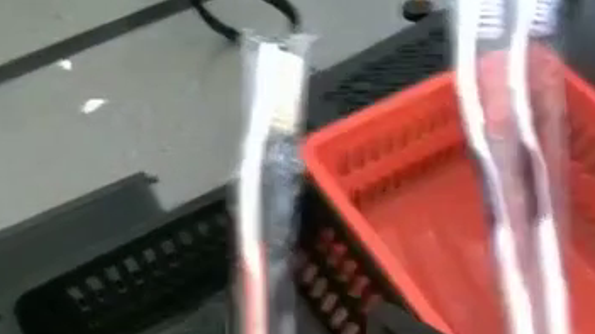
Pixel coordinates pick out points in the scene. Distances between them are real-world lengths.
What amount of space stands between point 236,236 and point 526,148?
0.340 ft

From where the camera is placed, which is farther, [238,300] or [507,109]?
[507,109]

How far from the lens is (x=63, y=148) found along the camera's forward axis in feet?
4.230

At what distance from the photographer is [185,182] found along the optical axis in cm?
124.6

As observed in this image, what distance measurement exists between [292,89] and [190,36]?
142.0 cm

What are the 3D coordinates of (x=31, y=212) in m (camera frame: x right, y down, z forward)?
(-0.599, 0.101, 1.177)

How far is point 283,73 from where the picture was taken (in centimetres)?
18.1

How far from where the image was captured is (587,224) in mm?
231

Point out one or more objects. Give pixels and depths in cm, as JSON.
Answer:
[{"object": "wrapped white toothbrush", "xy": [265, 205], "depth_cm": 17.2}, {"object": "black bin", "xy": [121, 289], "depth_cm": 17.9}]

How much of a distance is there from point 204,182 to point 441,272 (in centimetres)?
105.5

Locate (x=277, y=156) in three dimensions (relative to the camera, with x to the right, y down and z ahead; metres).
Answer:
(-0.007, -0.003, 0.175)

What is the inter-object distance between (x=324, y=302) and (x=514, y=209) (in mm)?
73

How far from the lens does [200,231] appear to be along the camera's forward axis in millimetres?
185

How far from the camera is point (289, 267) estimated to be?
17.2cm

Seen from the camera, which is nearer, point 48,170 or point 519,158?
point 519,158

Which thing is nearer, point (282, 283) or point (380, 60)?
point (282, 283)

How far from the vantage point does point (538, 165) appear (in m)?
0.196

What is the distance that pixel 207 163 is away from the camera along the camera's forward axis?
1.279 m
